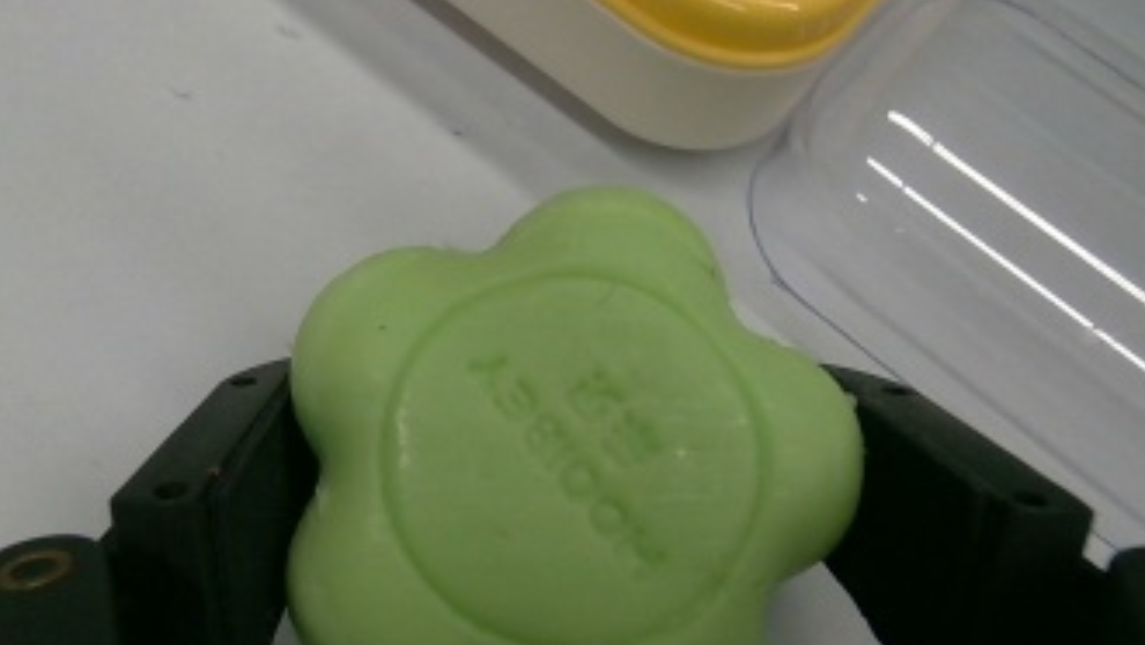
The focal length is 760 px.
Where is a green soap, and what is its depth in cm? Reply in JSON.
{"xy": [588, 449], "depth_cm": 6.8}
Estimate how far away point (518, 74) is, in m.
0.137
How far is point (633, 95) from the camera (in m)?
0.119
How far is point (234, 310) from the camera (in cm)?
11.6
